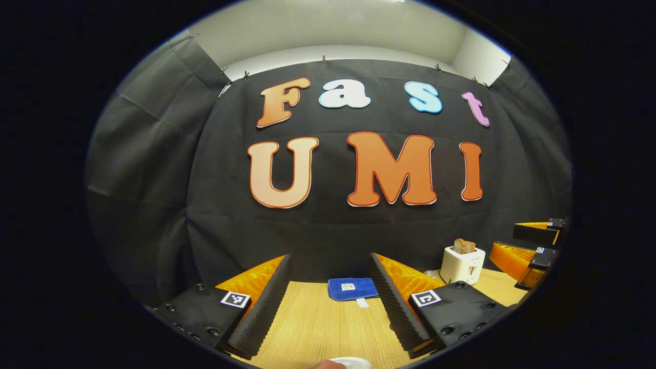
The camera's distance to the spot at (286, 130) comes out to 64.9 cm.
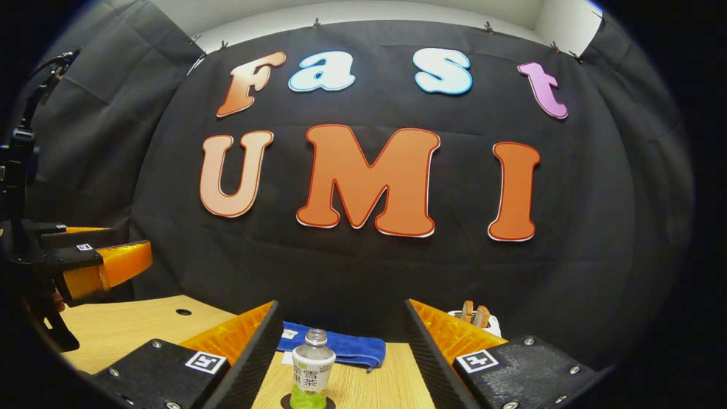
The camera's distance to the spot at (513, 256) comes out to 47.4 cm.
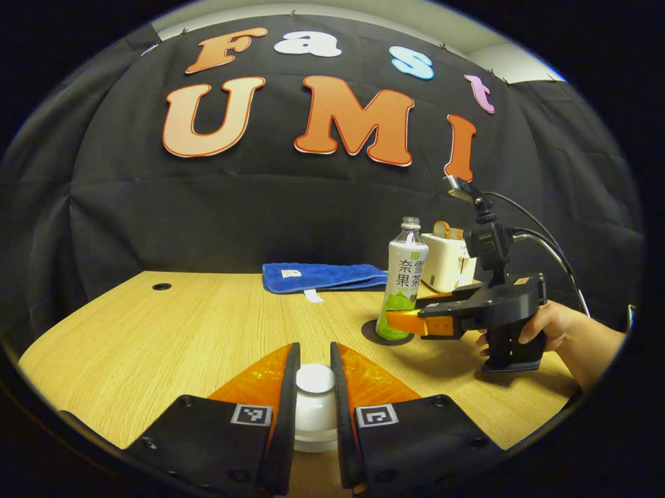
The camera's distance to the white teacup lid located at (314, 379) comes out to 9.9 cm.
